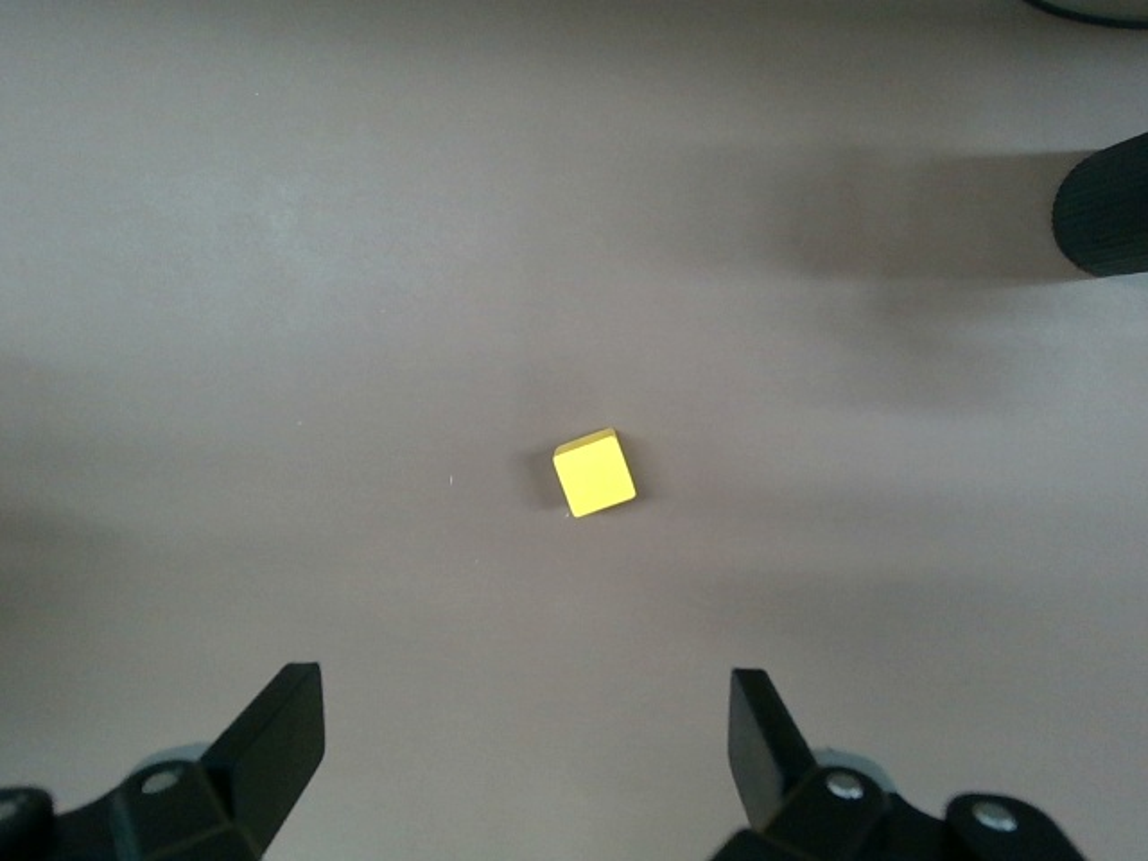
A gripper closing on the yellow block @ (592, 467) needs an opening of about 48 mm.
